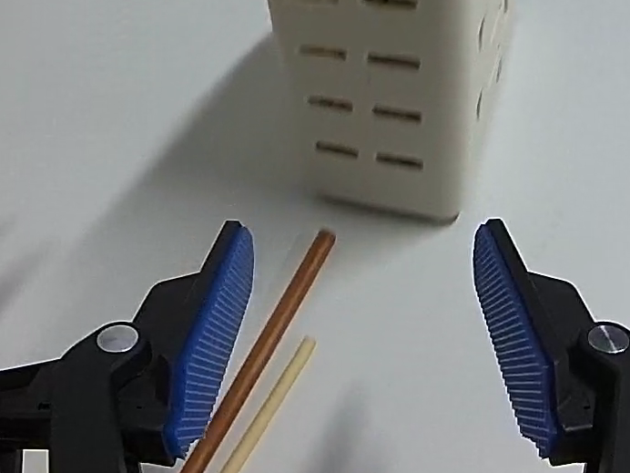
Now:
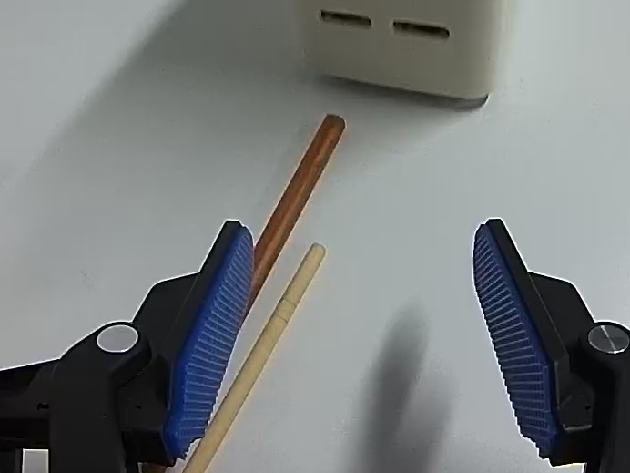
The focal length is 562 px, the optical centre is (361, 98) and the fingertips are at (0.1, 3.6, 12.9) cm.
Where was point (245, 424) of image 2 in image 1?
out of view
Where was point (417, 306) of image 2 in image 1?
[398, 390]
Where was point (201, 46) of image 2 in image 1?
[213, 161]
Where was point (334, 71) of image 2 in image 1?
[327, 191]
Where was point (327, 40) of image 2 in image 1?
[321, 166]
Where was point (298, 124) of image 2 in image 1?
[295, 234]
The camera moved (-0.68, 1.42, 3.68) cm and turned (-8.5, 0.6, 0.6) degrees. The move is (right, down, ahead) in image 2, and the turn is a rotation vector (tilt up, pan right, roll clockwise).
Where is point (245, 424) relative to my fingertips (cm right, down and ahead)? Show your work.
Same point in image 1: out of view, so can't triangulate
Depth by eye ≈ 12.6 cm
Right of the camera ≈ -3.0 cm
Down from the camera ≈ 8.5 cm
From the fingertips = (right, down, depth) - fingertips = (-3.0, 8.5, 12.6) - (0.1, 3.6, 12.9) = (-3.1, 4.9, -0.3) cm
Between the fingers? no
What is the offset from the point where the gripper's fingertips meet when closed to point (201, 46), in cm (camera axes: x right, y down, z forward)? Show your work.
Same point in image 1: (213, 161)
Lens distortion: too large to triangulate
Depth by eye ≈ 24.1 cm
Right of the camera ≈ -7.1 cm
Down from the camera ≈ -2.3 cm
From the fingertips = (right, down, depth) - fingertips = (-7.1, -2.3, 24.1) - (0.1, 3.6, 12.9) = (-7.2, -5.9, 11.2) cm
Between the fingers? no
